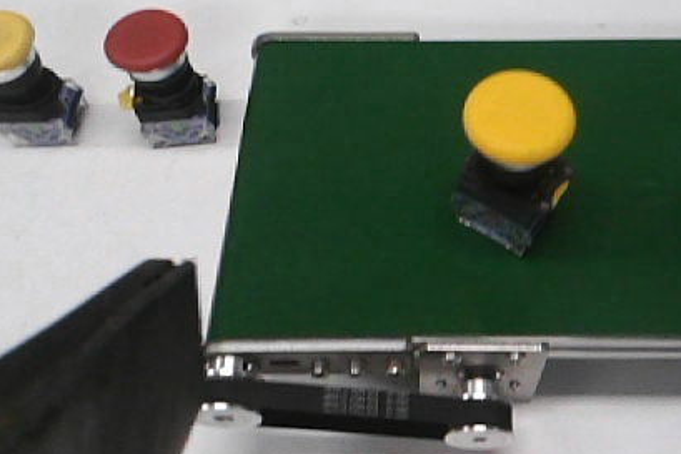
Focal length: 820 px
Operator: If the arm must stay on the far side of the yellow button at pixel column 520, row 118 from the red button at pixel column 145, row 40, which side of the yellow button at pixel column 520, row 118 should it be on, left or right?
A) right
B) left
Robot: A) right
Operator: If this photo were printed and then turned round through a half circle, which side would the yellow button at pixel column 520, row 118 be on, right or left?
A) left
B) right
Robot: A) left
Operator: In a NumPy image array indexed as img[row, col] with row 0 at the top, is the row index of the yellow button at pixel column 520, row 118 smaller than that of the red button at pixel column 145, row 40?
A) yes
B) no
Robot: B) no
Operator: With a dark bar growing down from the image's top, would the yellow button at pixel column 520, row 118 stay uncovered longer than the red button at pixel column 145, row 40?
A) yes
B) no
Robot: A) yes
